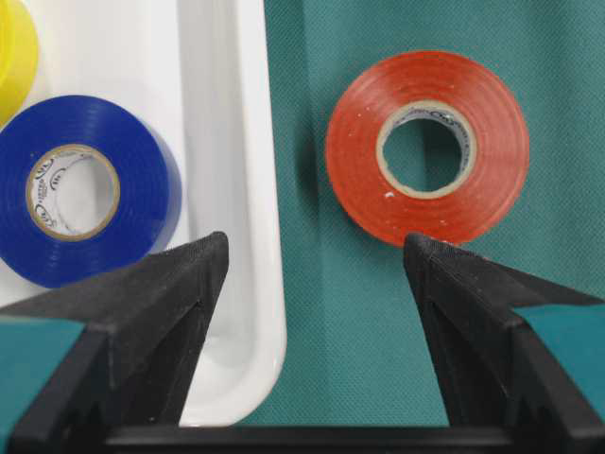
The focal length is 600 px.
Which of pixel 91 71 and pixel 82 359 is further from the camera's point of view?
pixel 91 71

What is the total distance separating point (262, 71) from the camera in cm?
21.0

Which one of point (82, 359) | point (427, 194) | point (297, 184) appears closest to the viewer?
point (82, 359)

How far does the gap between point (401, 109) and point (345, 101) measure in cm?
2.1

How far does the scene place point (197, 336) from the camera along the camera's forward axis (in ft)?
0.477

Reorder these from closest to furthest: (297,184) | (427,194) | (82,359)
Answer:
(82,359)
(427,194)
(297,184)

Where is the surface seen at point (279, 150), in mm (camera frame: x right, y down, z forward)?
(-6, -29, 247)

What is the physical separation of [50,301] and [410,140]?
0.171m

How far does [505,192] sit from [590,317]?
0.137 metres

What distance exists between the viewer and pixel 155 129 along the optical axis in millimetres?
251

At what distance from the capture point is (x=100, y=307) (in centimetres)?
10.2

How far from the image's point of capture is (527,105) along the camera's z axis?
239 millimetres

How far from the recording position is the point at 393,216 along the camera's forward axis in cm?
22.3

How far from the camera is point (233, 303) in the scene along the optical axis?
242mm

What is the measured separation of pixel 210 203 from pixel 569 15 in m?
0.164

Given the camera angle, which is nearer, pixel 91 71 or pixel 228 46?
pixel 228 46

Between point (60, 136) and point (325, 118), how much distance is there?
0.105m

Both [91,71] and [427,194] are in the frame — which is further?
[91,71]

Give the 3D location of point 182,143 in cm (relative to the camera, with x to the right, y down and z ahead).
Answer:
(-4.6, -3.3, 25.0)

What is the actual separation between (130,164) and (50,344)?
0.149 meters

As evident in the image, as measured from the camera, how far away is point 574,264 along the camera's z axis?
9.20 inches

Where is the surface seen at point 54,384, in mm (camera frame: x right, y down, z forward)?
(-32, 21, 79)

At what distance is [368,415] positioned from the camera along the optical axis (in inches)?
9.32
